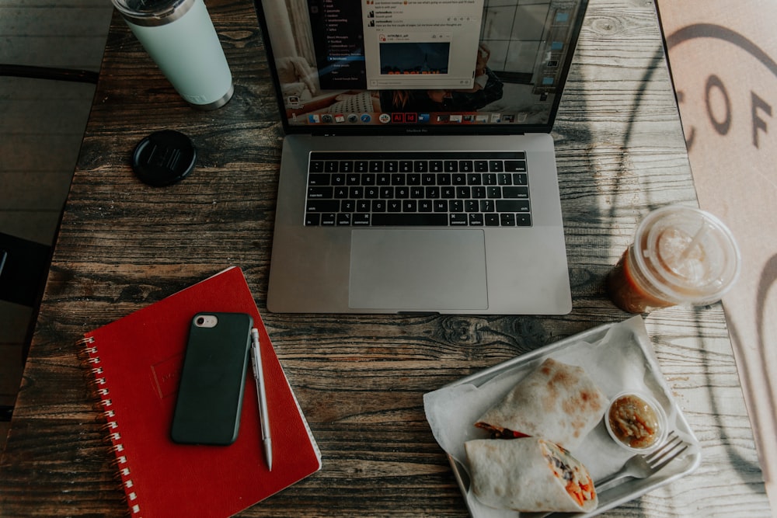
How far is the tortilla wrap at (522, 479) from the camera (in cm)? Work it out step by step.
Edge pixels: (470, 482), (593, 482)
True size parallel to the image plane ≈ 13.3 cm
Size in pixels = 593 - 470 = 123 px
Focal length ≈ 510 px
Distance from the camera = focal length · true size / size in pixels = 510 · 13.3 / 123 = 55.1 cm
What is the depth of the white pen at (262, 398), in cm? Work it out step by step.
Edge pixels: (252, 328), (270, 470)
True size parallel to the image plane ≈ 17.2 cm
Size in pixels = √((270 - 252)² + (470 - 328)²) = 143 px
Distance from the camera = focal length · true size / size in pixels = 510 · 17.2 / 143 = 61.3 cm
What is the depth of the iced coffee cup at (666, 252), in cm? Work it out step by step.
Edge pixels: (609, 275), (739, 275)
True size parallel to the image plane ≈ 15.5 cm
Size in pixels = 739 - 609 = 130 px
Distance from the camera = focal length · true size / size in pixels = 510 · 15.5 / 130 = 60.8 cm
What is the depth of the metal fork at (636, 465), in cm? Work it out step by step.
Edge pixels: (597, 492), (682, 437)
True size parallel to the image plane ≈ 11.5 cm
Size in pixels = √((682 - 597)² + (492 - 437)²) = 101 px
Distance from the camera = focal length · true size / size in pixels = 510 · 11.5 / 101 = 58.1 cm
